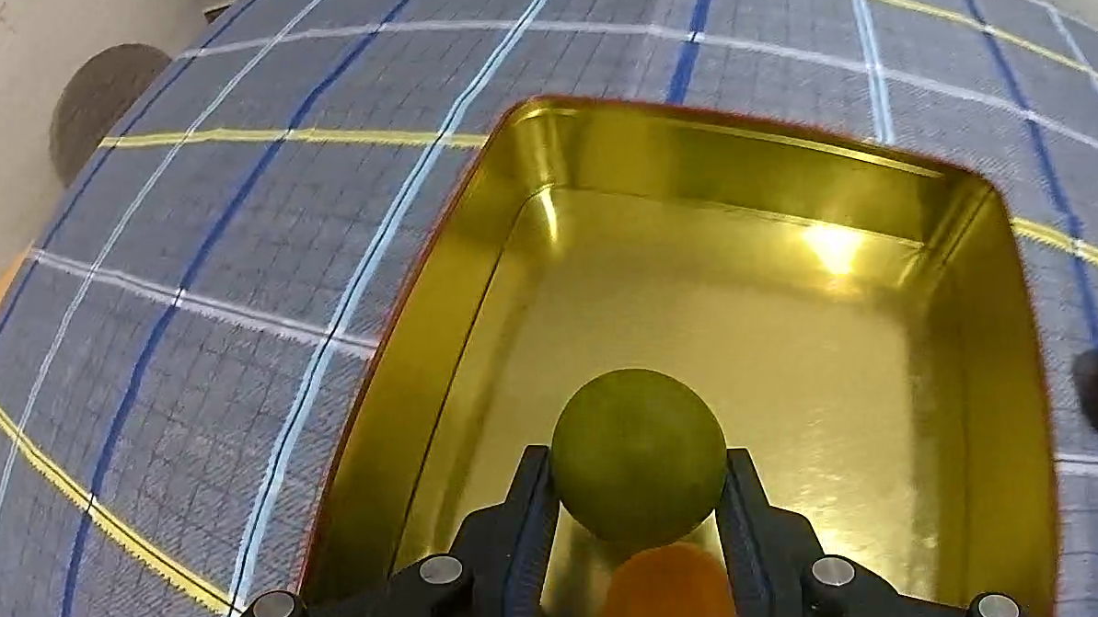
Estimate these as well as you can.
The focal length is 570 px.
Prompt: What would you say the width of the green fruit located at x=639, y=454 is? In millimetres, please.
Response: Around 33 mm.

Prompt: At what distance from the camera does the green fruit located at x=639, y=454 appear? In millimetres, please.
Response: Around 99 mm.

